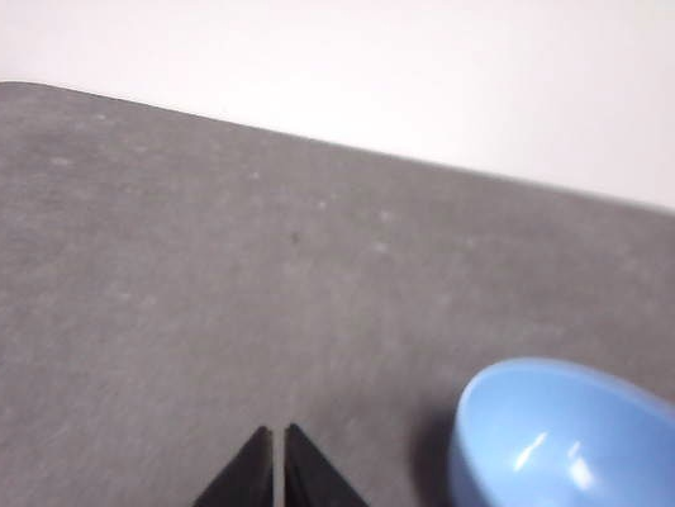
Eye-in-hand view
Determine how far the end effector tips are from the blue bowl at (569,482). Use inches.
9.3 in
